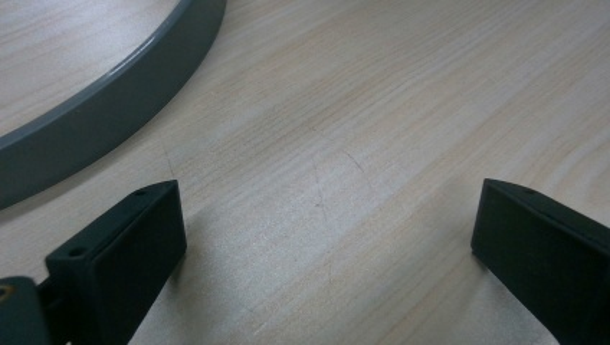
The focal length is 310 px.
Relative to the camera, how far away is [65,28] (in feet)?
0.472

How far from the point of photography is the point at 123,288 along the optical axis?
61mm

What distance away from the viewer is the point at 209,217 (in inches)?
4.05

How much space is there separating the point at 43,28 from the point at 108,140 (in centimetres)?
8.3

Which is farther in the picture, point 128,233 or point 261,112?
point 261,112

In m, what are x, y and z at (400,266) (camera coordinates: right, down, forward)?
(0.030, 0.029, 0.096)

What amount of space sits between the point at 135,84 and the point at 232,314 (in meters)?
0.083

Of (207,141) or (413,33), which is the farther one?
(413,33)

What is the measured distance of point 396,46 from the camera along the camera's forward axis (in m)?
0.140

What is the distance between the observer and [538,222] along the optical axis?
67 mm

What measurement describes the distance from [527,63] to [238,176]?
13.4cm

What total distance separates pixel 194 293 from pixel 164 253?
2.3 cm

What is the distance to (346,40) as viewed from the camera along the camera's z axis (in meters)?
0.142

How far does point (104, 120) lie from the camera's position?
0.105m

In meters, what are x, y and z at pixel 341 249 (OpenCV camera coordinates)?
(0.012, 0.024, 0.099)

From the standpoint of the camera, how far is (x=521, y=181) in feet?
0.361

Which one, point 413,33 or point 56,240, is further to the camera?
point 413,33
